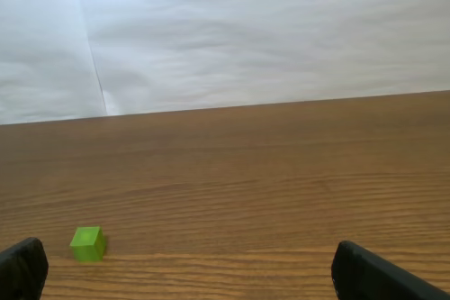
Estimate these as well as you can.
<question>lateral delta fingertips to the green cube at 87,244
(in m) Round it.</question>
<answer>left by 0.11 m</answer>
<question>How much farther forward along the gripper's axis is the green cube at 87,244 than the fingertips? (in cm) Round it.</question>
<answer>13 cm</answer>
